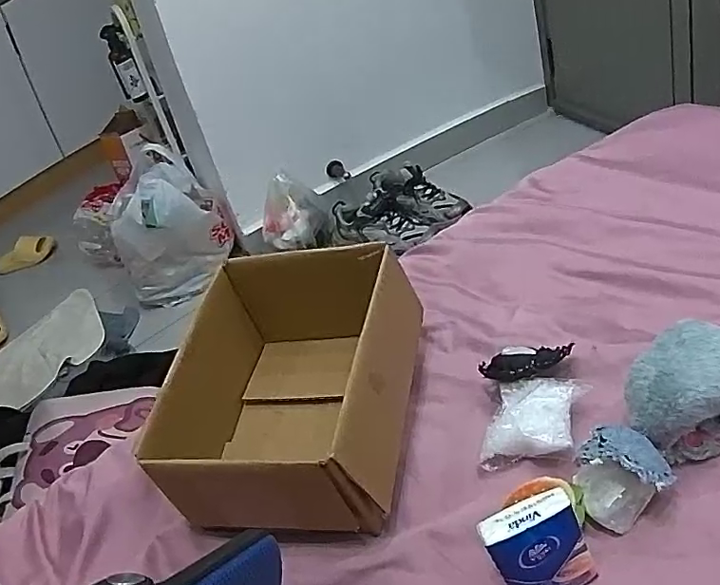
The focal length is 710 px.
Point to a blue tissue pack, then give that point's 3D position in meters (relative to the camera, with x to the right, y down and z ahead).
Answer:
(540, 548), at (0.092, 0.134, 0.347)

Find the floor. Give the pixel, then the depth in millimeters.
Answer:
(41, 292), 1852 millimeters

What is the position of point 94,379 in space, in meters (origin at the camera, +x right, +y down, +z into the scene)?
(-0.524, 0.155, 1.315)

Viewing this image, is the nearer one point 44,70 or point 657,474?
point 657,474

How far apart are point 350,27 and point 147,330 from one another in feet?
2.627

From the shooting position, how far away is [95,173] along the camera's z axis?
2.361m

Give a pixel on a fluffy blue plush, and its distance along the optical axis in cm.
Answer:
[701,386], 38.2 cm

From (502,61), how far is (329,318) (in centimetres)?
135.1

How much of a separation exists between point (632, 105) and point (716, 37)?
34.7 centimetres

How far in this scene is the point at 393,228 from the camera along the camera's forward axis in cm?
143.8

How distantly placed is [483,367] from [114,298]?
1.379 m

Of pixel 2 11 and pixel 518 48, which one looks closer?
pixel 518 48

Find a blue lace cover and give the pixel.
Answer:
(624, 446)

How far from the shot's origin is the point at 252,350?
2.020 ft

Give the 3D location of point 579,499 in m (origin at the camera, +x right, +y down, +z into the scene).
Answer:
(0.131, 0.125, 0.402)

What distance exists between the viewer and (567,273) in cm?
59.8

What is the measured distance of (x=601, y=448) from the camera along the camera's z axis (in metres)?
0.388

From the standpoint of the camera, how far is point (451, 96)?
172.6cm

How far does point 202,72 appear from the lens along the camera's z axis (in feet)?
4.634

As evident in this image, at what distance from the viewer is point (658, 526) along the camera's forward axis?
0.383m

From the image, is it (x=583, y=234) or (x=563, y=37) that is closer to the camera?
(x=583, y=234)
